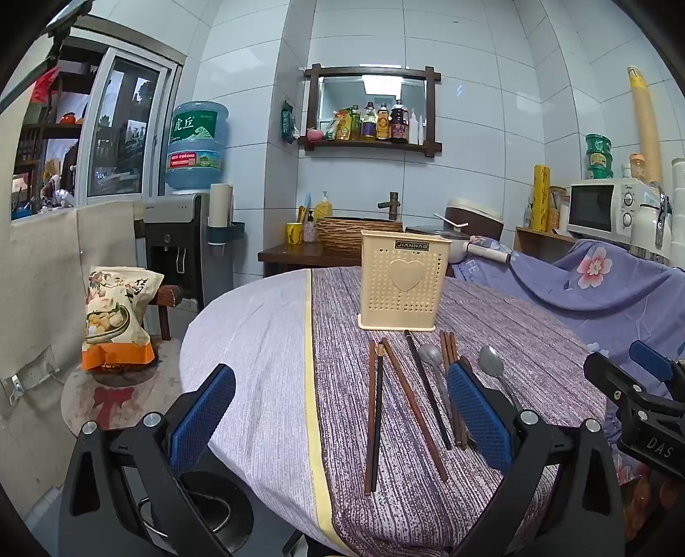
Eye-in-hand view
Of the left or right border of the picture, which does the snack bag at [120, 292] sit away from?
right

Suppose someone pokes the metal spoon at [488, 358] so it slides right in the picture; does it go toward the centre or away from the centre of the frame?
away from the centre

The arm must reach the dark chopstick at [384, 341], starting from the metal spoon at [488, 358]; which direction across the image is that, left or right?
left

